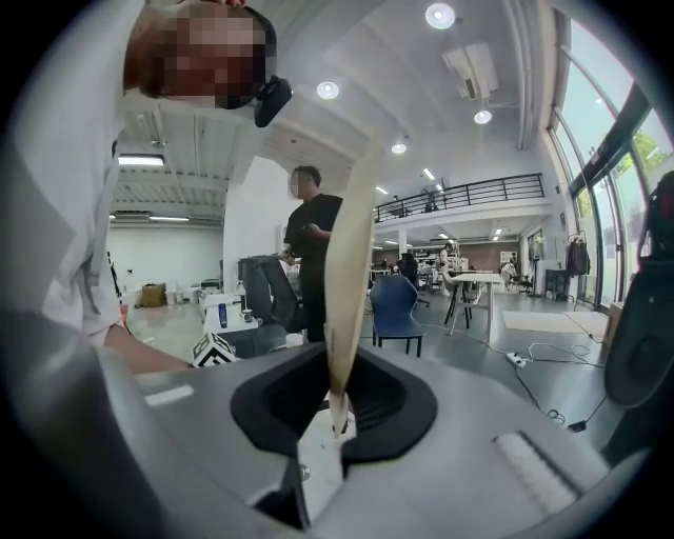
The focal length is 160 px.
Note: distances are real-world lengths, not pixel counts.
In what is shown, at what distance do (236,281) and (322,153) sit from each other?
6.28 meters

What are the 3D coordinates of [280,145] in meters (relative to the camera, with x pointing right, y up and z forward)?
(-2.447, 4.849, 5.334)

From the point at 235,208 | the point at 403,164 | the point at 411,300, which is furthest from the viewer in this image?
the point at 403,164

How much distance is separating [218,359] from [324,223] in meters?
0.98

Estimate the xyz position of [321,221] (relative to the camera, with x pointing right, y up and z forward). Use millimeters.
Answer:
(-134, 304, 1086)

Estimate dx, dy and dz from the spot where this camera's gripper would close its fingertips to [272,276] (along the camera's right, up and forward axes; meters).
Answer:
(-0.576, -0.045, 1.177)

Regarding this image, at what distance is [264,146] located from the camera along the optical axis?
17.239 ft

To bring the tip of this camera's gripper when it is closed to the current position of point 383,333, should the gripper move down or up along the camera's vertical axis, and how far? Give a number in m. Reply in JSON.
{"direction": "down", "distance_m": 0.471}

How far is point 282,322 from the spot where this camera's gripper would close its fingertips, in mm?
1257

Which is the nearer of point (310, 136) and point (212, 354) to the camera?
point (212, 354)

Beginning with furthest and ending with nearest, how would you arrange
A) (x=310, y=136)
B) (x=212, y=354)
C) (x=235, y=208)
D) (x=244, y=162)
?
(x=310, y=136), (x=235, y=208), (x=244, y=162), (x=212, y=354)

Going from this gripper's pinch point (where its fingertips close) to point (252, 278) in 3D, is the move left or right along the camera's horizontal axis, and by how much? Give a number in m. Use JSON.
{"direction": "left", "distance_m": 1.325}

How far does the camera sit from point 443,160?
4795 millimetres

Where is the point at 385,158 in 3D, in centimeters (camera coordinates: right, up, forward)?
(201.6, 476.6, 617.9)

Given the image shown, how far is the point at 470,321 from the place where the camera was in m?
2.06

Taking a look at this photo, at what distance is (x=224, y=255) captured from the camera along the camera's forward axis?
2349mm

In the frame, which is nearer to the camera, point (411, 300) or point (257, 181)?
point (411, 300)

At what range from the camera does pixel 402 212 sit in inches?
253.69

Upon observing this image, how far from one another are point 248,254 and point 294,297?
2222mm

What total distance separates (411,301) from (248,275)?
2.21 metres

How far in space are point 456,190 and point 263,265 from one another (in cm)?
642.2

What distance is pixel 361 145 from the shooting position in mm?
5672

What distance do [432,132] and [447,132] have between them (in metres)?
0.61

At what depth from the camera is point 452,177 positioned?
15.304 feet

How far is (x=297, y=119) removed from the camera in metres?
4.21

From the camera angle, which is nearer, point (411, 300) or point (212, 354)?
point (212, 354)

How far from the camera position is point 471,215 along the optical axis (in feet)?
13.72
